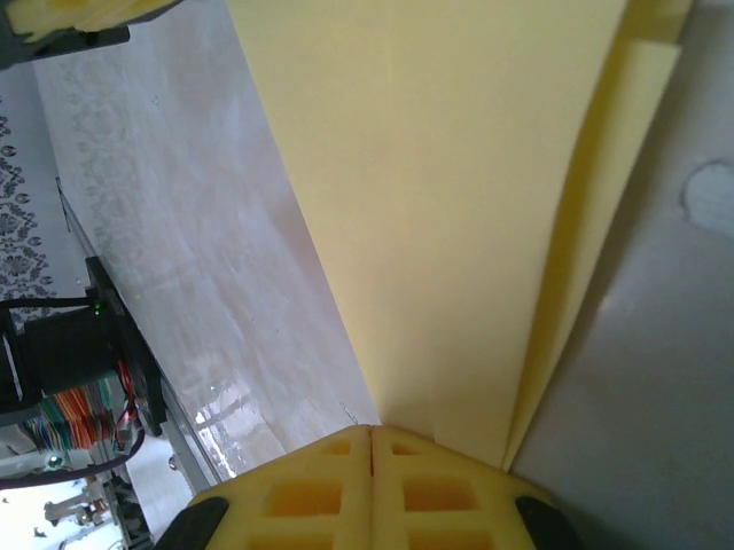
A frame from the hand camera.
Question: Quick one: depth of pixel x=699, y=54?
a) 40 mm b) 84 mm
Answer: a

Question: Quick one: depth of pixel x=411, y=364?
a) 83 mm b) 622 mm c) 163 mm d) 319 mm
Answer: a

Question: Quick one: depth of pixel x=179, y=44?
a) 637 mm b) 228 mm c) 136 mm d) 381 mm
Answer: c

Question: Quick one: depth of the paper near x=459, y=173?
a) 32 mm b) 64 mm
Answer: b

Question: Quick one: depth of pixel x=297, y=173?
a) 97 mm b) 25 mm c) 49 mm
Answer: a

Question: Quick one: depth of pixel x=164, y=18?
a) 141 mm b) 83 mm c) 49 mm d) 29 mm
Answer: a

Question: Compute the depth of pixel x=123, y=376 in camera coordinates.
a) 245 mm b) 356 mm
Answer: b

